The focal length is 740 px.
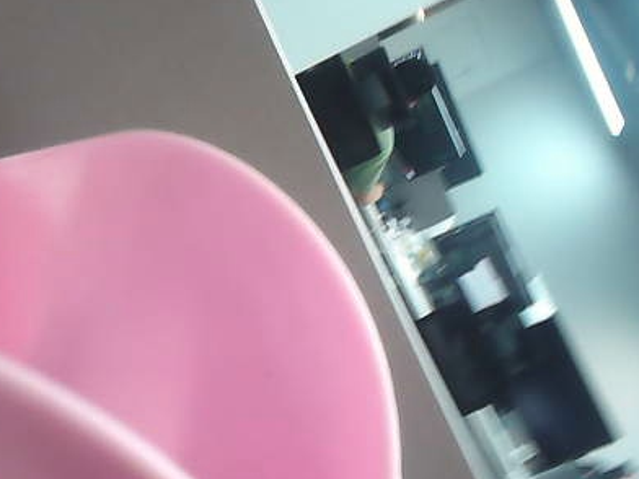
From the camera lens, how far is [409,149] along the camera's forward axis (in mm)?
3550

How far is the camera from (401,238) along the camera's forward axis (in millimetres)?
3753

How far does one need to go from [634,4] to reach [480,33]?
0.926 meters

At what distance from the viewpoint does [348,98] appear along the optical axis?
3009mm

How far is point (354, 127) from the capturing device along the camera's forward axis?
119.08 inches

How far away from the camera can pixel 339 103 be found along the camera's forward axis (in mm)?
3016

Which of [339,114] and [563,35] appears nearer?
[339,114]

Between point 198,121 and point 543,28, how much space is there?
464.0 centimetres

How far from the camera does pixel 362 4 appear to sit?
254.0 cm

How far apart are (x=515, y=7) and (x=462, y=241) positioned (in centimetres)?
194.6

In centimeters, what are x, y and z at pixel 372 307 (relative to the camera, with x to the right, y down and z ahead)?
(4.4, 5.6, 60.9)

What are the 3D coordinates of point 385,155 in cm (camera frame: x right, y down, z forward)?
(27.2, -34.5, 307.0)

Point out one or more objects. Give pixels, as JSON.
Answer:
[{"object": "watering can", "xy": [119, 375]}]

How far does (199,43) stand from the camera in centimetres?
60.3

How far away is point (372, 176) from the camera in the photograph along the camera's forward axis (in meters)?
3.199

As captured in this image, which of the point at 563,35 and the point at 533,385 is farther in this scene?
the point at 563,35

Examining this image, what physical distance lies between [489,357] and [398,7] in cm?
180.2

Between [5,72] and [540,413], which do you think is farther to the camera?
[540,413]
